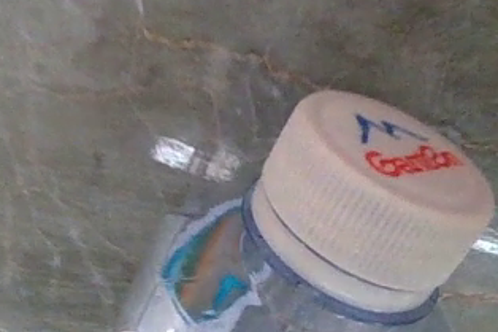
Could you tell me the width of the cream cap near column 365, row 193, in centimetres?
3.0 centimetres
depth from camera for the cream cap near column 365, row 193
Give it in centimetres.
7.8 centimetres
